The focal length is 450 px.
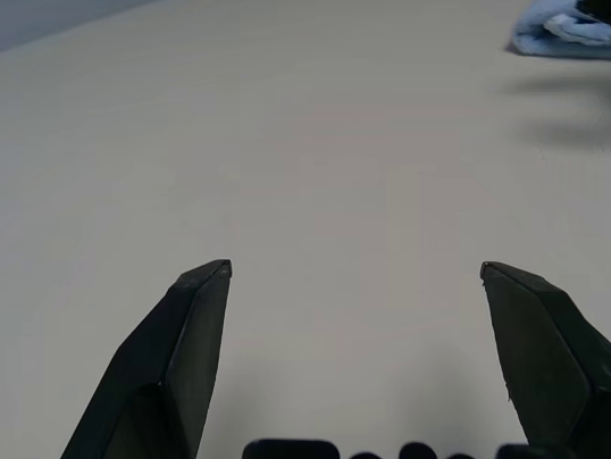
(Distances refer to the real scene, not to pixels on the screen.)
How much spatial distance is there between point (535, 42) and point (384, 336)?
34.7cm

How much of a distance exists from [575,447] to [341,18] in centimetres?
58.5

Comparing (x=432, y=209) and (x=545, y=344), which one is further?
(x=432, y=209)

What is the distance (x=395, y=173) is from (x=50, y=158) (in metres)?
0.322

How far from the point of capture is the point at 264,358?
20.4 cm

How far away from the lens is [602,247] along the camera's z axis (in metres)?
0.220

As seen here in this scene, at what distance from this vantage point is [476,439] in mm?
160

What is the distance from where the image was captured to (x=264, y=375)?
197 mm

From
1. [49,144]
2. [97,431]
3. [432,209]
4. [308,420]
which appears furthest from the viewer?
[49,144]

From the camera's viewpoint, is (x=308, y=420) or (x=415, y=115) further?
(x=415, y=115)

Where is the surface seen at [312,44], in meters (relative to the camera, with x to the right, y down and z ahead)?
(0.009, -0.215, 0.516)

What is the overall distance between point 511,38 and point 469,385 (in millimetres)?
381

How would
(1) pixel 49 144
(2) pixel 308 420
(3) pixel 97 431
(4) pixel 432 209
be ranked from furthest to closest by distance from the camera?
(1) pixel 49 144, (4) pixel 432 209, (2) pixel 308 420, (3) pixel 97 431

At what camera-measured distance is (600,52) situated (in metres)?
0.374

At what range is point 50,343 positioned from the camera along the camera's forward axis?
24.1 centimetres

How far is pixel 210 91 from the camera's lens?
465 mm

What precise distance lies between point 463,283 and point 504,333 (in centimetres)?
11.3

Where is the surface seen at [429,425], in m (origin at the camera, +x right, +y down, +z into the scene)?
(0.046, 0.073, 0.167)

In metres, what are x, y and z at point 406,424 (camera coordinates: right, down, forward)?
(0.038, 0.074, 0.170)

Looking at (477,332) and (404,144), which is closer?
(477,332)

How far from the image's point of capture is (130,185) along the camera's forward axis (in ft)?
1.154

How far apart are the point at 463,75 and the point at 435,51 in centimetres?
6.6

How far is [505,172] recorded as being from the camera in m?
0.275
